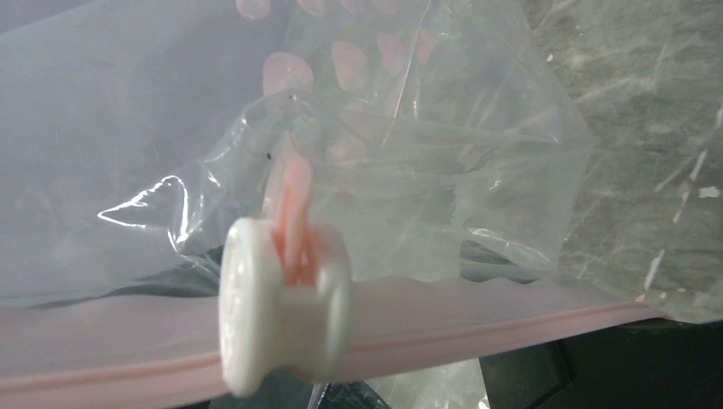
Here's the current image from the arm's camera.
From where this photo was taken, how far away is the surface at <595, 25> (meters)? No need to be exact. Approximately 0.24m.
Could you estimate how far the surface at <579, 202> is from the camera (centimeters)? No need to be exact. 24cm from the camera.
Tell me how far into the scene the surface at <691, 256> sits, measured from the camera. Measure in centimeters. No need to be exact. I'd estimate 20cm.
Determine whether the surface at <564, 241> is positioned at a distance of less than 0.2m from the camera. No.
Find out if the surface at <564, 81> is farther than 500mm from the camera No.
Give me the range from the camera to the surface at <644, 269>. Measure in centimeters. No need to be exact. About 21cm.
